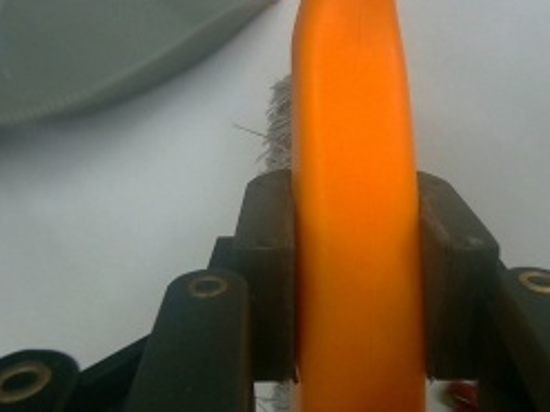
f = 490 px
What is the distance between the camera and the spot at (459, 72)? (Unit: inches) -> approx. 7.6 in
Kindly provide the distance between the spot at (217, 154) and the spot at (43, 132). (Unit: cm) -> approx. 8.8 cm
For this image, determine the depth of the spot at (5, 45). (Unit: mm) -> approx. 254 mm
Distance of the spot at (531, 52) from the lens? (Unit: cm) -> approx. 18.8 cm
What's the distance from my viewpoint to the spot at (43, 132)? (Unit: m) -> approx. 0.233 m
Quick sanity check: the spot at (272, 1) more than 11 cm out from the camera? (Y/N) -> Y
